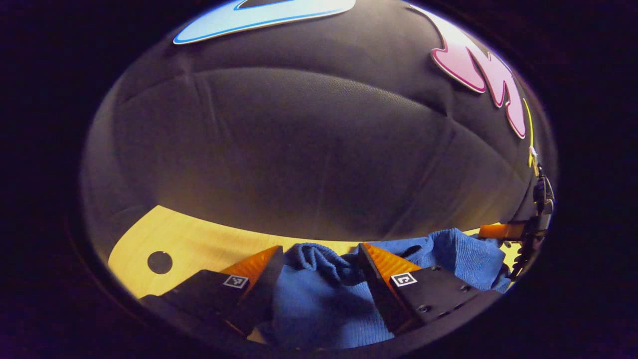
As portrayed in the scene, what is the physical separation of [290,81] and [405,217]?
0.913 feet

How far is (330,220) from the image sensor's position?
9.36 inches

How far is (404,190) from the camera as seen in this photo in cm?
20.8

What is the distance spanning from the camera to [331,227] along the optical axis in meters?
0.249

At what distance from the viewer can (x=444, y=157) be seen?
175 millimetres

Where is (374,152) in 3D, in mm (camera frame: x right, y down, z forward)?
(66, -41, 176)

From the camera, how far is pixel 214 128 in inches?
5.96

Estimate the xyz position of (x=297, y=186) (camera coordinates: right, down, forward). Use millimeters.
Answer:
(-26, 4, 200)

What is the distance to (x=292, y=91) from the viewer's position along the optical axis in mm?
133

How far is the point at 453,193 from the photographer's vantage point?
21.2 cm

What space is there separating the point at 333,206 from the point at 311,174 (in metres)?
0.064

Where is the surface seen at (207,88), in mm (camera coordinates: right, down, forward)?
(-130, -127, 120)

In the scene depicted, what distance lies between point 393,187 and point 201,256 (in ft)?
1.072

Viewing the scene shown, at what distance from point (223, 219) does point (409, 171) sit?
0.320m

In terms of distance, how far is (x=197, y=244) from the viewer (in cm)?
20.5

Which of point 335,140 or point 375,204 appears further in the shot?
point 375,204

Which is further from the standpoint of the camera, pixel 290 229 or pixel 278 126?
pixel 290 229

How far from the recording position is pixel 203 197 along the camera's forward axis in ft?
0.710

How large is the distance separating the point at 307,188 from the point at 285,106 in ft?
0.377

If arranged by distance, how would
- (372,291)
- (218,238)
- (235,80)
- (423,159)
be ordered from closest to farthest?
(372,291) < (235,80) < (423,159) < (218,238)

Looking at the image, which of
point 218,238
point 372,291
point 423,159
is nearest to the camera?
point 372,291

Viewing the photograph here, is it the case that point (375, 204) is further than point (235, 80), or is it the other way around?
point (375, 204)

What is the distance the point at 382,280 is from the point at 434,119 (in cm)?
20.0
